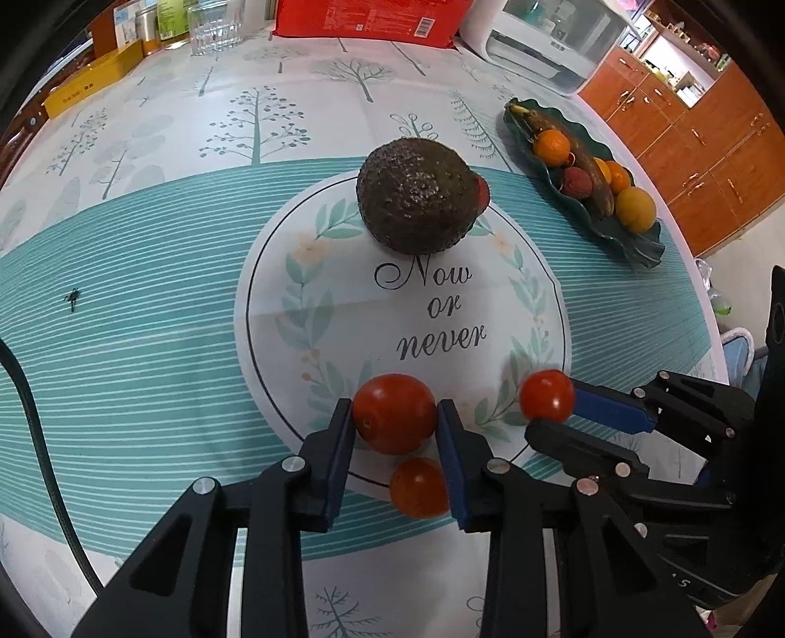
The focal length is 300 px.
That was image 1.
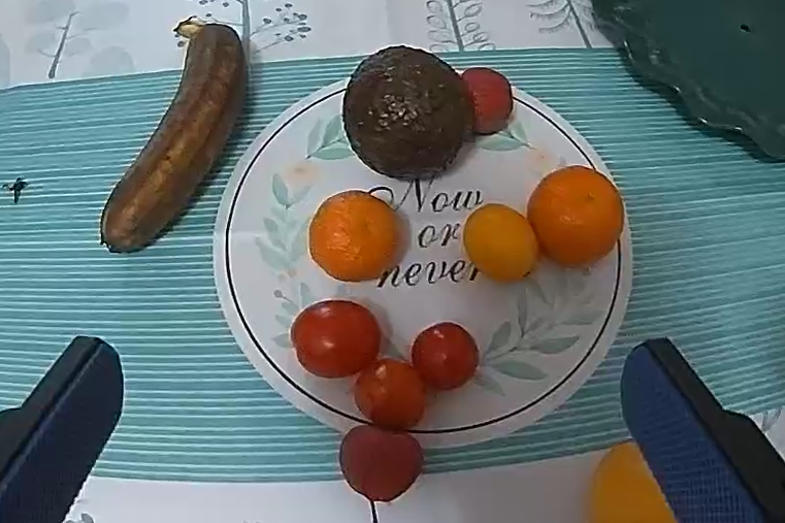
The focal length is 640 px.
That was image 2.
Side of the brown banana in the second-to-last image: right.
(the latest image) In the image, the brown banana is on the left.
